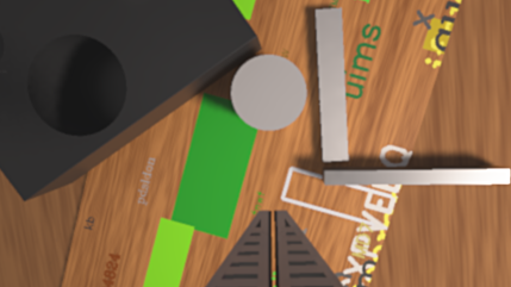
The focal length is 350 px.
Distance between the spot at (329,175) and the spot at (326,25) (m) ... 0.093 metres
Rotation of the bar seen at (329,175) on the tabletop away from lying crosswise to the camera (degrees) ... 1 degree
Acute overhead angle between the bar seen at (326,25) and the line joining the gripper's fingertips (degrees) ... 87 degrees
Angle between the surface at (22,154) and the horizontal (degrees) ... 0 degrees
